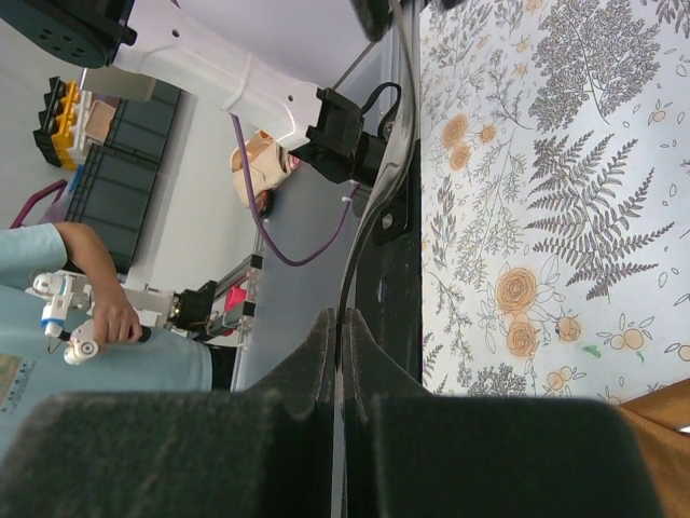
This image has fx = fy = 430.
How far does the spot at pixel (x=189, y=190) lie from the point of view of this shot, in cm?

244.8

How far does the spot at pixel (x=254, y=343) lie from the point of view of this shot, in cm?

84.0

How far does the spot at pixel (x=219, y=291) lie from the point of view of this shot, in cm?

110.0

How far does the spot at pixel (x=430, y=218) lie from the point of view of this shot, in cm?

47.6

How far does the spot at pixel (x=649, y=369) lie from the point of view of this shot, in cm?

25.7

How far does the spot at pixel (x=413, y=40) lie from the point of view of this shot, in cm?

62.3

